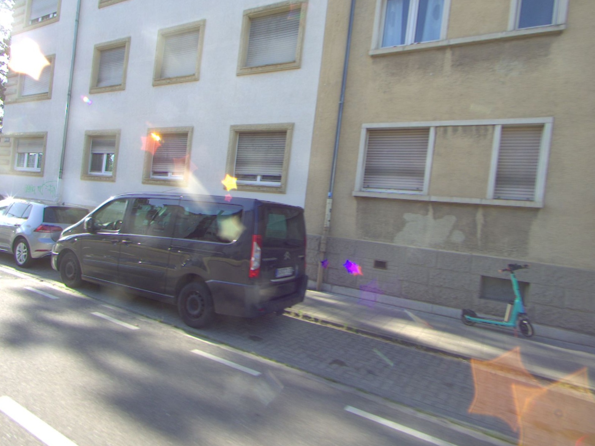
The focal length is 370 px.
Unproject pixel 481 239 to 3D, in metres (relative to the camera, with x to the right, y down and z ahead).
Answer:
(3.60, 0.31, 7.59)

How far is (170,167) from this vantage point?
11.8 metres

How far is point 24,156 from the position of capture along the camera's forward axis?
16.2 metres

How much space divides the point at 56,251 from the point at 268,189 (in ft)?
16.6

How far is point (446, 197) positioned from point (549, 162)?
5.92 ft

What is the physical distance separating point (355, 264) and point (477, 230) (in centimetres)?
255

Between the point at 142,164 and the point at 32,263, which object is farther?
the point at 142,164

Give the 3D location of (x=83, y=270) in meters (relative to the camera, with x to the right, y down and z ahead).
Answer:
(-3.89, 0.83, 6.56)

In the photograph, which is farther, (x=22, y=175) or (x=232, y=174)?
(x=22, y=175)

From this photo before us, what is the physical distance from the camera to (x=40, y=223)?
7882 millimetres

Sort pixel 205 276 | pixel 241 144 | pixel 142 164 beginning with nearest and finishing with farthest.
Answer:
pixel 205 276 → pixel 241 144 → pixel 142 164

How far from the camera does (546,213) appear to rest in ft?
23.5

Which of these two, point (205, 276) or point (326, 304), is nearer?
point (205, 276)

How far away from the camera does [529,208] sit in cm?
727

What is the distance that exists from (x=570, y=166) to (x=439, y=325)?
361 cm

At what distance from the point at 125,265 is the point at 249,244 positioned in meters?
2.39

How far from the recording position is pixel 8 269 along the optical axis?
7732 mm

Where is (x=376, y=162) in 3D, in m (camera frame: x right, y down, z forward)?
(1.81, -1.35, 8.87)

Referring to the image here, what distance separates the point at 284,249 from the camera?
5663 millimetres

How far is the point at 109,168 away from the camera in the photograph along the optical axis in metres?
13.4

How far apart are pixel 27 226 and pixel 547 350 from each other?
402 inches

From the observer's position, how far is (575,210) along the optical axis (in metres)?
6.99

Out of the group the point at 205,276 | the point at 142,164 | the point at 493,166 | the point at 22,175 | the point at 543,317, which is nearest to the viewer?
the point at 205,276
